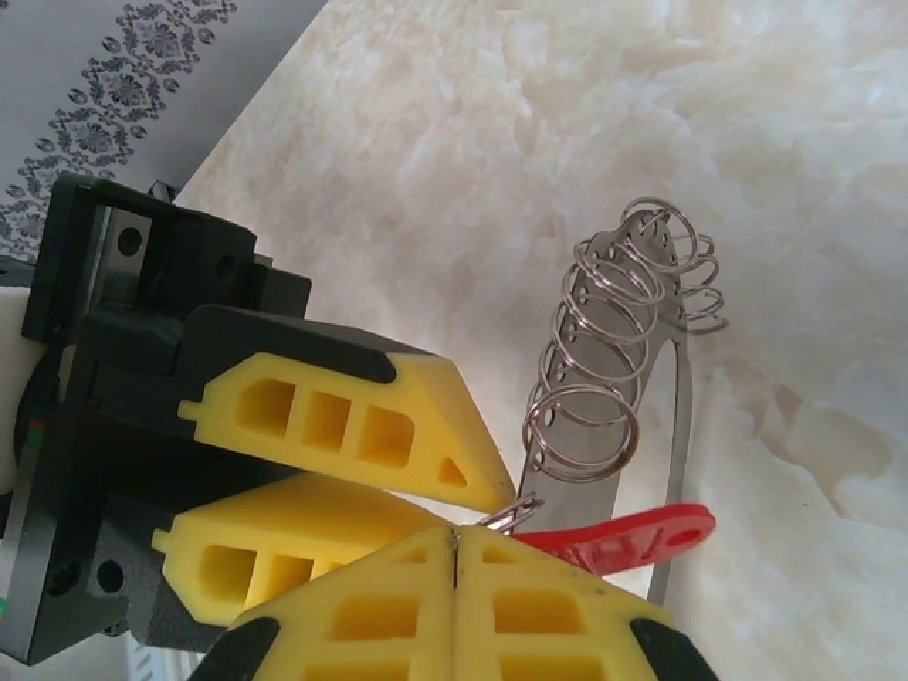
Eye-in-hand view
Query: What is the forward (approach-axis) distance from the jaw tips to the red-tagged key @ [610, 546]?
Result: 2.1 centimetres
Query: Looking at the image, does the red-tagged key @ [610, 546] sit to the right of the end effector?
Result: yes
